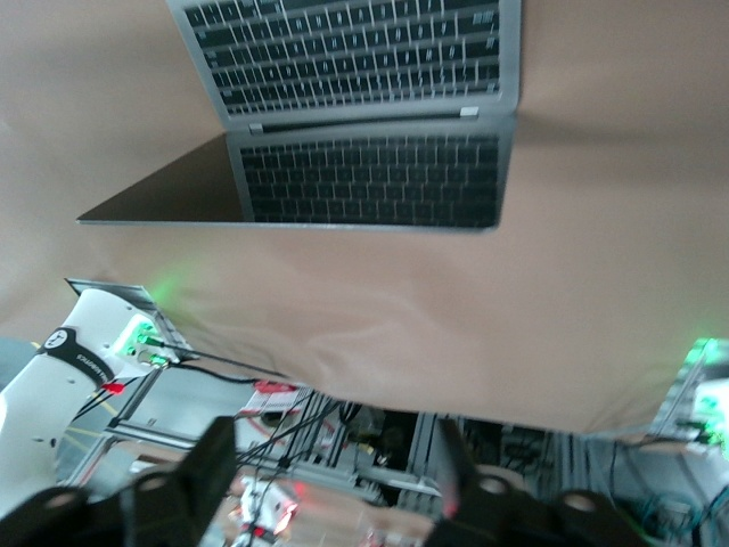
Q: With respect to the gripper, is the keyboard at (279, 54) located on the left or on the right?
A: To reach the keyboard at (279, 54), the hand has to go left.
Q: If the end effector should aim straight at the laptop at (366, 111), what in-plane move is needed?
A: Relative to where the gripper currently aims, the laptop at (366, 111) lies 1.2 cm to the right and 18.4 cm up.
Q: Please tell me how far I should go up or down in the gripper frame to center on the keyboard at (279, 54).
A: The gripper's vertical error to the keyboard at (279, 54), expressed in its own frame, is 23.2 cm up.
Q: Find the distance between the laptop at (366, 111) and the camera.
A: The z-distance from the camera to the laptop at (366, 111) is 41.6 cm.
